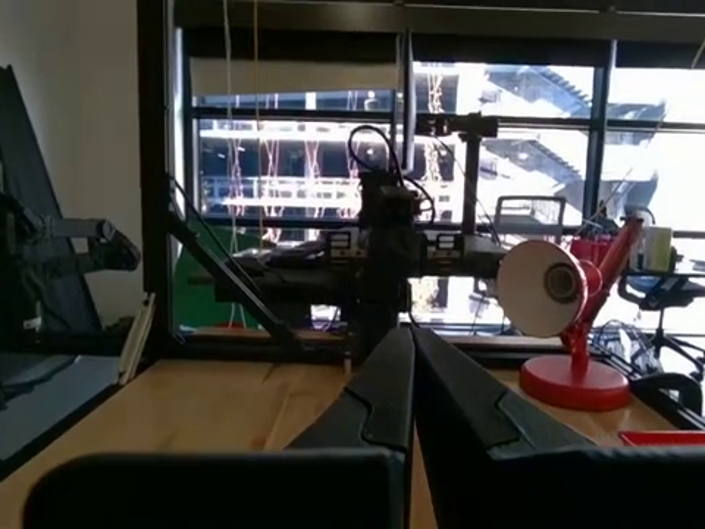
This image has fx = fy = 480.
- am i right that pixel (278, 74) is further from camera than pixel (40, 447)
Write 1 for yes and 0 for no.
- 1
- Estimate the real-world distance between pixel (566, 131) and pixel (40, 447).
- 379 cm
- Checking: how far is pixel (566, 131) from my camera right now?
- 353 cm
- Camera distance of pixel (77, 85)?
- 324 cm
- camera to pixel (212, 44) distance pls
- 356 cm
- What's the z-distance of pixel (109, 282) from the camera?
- 356 cm
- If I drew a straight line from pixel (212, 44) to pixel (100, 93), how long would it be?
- 87 cm
